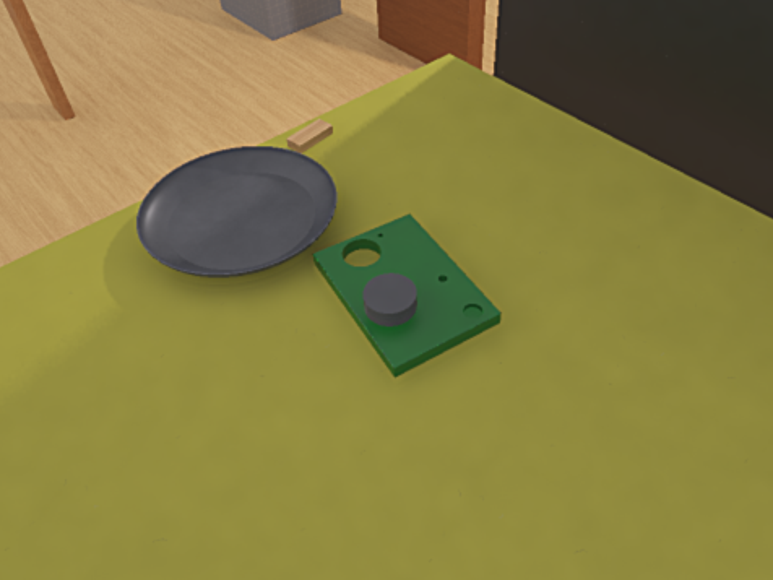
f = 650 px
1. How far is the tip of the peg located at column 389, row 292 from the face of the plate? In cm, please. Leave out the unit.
2
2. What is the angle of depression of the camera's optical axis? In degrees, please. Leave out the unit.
48
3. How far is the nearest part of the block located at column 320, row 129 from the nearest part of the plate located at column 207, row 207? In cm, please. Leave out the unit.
3
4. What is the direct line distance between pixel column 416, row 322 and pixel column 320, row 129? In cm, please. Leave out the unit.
36
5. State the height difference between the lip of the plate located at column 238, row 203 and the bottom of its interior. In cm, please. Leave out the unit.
2
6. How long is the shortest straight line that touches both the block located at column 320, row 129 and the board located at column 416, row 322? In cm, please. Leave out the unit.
19
